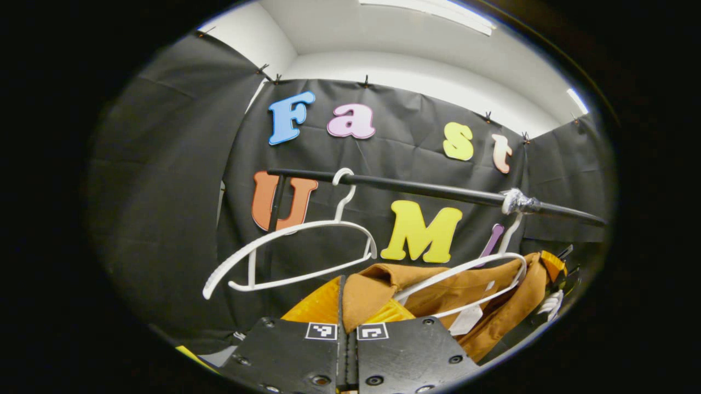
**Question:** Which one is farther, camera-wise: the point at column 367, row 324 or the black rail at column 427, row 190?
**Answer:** Given the point at column 367, row 324 and the black rail at column 427, row 190, the farther one from the lens is the black rail at column 427, row 190.

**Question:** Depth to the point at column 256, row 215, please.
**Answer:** The estimated depth of the point at column 256, row 215 from the camera is 70.6 centimeters.

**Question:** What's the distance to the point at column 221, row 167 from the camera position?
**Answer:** The camera is separated from the point at column 221, row 167 by 62.4 centimeters.

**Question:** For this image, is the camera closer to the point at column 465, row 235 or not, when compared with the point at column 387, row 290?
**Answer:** no

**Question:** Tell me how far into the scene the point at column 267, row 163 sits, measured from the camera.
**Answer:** The photo places the point at column 267, row 163 at a depth of 71.8 centimeters.

